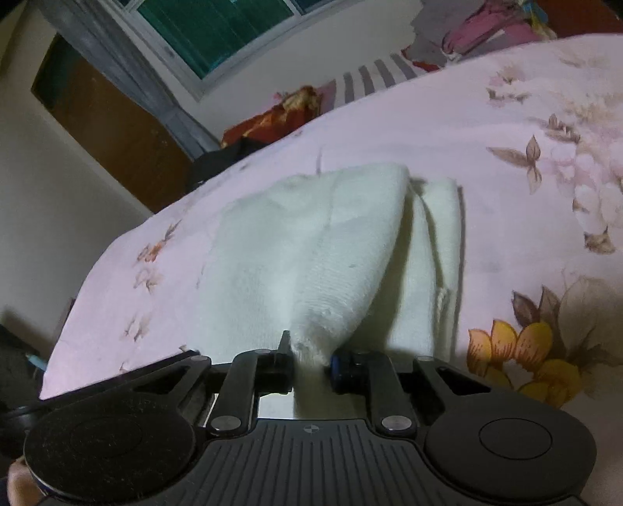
What's the straight distance from pixel [203, 54] over to pixel [456, 143], in cm? Looks like 188.1cm.
what is distance between pixel [167, 331] and pixel [414, 127]
Measure in cm. I'd say 34.4cm.
I'd like the distance from the camera to pixel [456, 143]. Measure in cm. I'd estimate 21.7cm.
If you measured straight from pixel [183, 98] to pixel [466, 99] with a ruler, what would you get, in cm? Just about 191.3cm.
Is pixel [466, 99] further back in the scene than pixel [183, 98]? nope
Please determine whether pixel [203, 54] is closer to the camera than pixel [125, 158]. yep
Estimate the camera's range to pixel [414, 127]. Measure in cm. 26.0cm.
